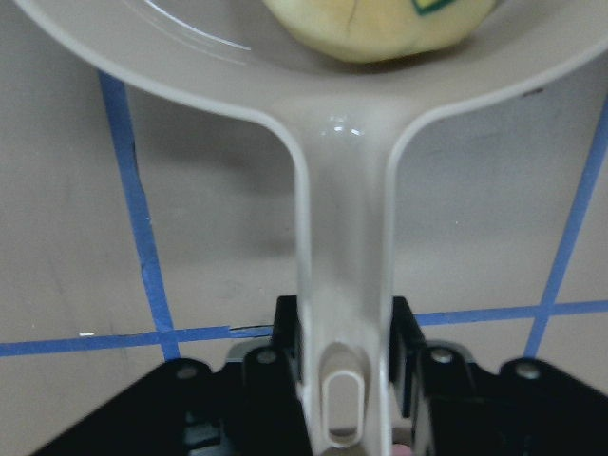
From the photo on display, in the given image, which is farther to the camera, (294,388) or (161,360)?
(161,360)

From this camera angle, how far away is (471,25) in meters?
0.15

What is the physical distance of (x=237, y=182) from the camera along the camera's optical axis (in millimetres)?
218

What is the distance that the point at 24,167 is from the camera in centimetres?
20.3

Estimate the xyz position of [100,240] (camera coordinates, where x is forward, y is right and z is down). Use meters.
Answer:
(0.222, -0.105, 0.007)

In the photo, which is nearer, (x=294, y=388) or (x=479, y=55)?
(x=294, y=388)

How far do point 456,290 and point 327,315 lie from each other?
128 mm

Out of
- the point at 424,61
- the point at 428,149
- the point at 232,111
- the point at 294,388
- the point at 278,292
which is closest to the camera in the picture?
the point at 294,388

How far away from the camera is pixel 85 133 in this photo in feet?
0.66

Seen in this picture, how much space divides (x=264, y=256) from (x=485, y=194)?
0.404ft

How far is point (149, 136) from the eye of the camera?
0.20 metres

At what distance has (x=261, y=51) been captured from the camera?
0.568 feet

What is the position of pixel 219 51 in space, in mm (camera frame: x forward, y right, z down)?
(171, -34, -68)

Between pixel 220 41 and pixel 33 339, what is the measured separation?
19.1 centimetres

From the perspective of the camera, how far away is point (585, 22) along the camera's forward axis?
0.14 metres

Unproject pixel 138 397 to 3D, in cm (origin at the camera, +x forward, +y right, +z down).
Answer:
(9.3, -3.6, 3.6)

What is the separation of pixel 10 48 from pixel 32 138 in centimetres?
3.8

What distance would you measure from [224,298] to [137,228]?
0.06 metres

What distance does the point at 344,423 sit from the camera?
0.16m

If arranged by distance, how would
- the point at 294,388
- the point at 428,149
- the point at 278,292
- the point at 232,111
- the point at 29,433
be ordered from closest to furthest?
the point at 294,388
the point at 232,111
the point at 428,149
the point at 278,292
the point at 29,433

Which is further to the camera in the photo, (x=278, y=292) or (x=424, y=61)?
(x=278, y=292)

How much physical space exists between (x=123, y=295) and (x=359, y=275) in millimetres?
144

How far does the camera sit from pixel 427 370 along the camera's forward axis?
102mm
